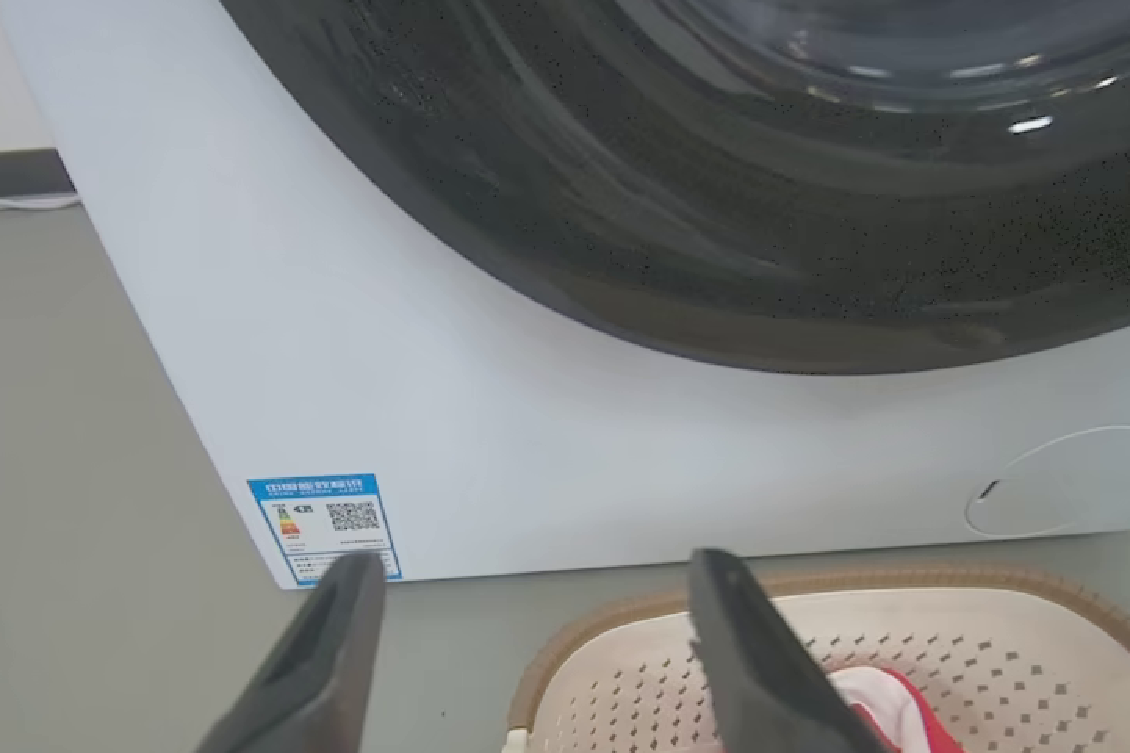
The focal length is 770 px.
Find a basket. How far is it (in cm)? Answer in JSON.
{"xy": [1046, 680], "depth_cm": 36.6}
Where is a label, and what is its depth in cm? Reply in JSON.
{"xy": [323, 511], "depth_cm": 43.3}
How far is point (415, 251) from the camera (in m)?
0.299
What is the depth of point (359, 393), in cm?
36.1
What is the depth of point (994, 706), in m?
0.389
